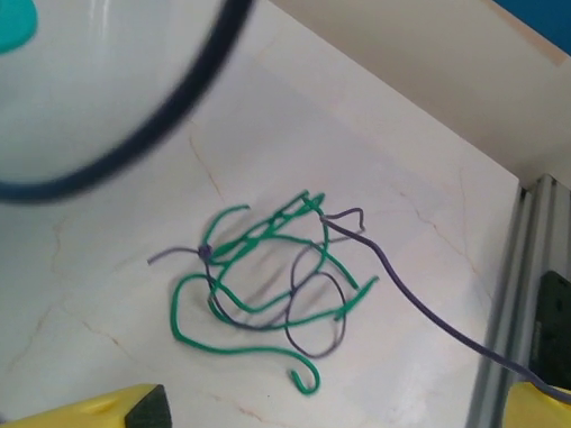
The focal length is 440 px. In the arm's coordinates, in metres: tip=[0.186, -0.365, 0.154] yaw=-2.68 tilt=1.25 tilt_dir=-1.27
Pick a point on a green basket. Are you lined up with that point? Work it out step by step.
Green basket: pixel (2, 11)
Where the gripper would land if lowered straight down: below the picture
Offset right in the picture ≈ -0.132 m
Offset up in the picture ≈ 0.146 m
Picture right, in the arm's axes = (cos(yaw), sin(yaw)) = (cos(-2.68), sin(-2.68)) = (-0.895, -0.445)
Picture up, in the arm's axes = (-sin(yaw), cos(yaw)) = (0.445, -0.895)
Move = offset right × picture right + offset up × picture up = -0.132 × (-0.895, -0.445) + 0.146 × (0.445, -0.895) = (0.183, -0.072) m
New position = tip + move = (0.186, -0.365) + (0.183, -0.072) = (0.369, -0.437) m
Length of the move = √(0.183² + (-0.072)²) = 0.197 m
Lined up (within 0.02 m)? 0.197 ≥ 0.02, so no
